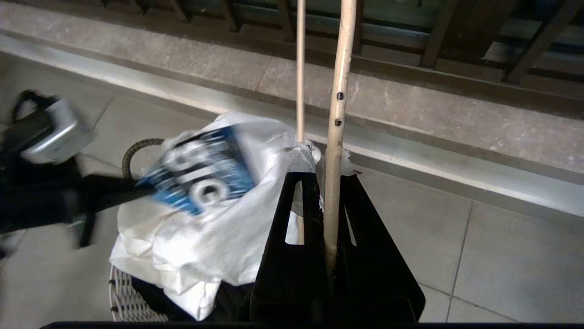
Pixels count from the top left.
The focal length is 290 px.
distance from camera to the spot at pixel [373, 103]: 55.7 centimetres
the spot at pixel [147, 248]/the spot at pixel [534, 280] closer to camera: the spot at pixel [147, 248]
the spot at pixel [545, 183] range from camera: 56.4 centimetres
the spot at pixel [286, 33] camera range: 56.4 centimetres
